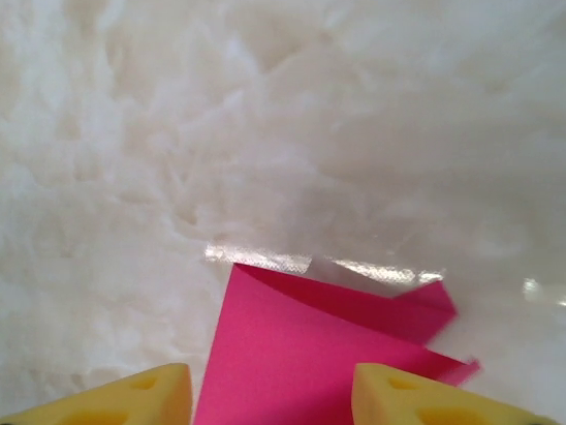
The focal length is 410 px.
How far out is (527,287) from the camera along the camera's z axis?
5.42 inches

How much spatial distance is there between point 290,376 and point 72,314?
0.141 meters

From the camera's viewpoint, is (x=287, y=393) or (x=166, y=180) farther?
(x=166, y=180)

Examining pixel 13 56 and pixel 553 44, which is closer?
pixel 553 44

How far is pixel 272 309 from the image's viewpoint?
15.4 cm

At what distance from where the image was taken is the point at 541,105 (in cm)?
14.0

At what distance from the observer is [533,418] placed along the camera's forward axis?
0.065 m

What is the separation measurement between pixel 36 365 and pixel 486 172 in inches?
10.05

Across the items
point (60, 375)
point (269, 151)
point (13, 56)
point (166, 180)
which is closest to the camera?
point (269, 151)

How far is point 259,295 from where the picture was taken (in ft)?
0.517

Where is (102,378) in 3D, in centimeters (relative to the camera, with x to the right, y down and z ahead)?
(-9.6, 8.9, 20.9)

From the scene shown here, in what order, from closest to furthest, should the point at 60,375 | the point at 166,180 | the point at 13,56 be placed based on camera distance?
1. the point at 166,180
2. the point at 60,375
3. the point at 13,56

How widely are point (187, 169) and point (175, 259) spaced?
44mm

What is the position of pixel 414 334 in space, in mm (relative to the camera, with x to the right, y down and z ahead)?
(47, 44, 146)

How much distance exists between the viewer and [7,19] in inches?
10.07

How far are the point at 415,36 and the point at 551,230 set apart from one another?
0.085 metres

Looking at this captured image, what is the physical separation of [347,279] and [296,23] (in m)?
0.110

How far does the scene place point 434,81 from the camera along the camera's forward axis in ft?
0.504

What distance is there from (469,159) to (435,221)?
0.082 ft

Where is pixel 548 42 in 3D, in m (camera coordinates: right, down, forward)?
(0.089, -0.057, 0.140)

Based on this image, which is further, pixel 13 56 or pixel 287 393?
pixel 13 56

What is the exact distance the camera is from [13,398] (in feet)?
0.776

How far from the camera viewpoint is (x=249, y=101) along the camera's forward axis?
183 millimetres
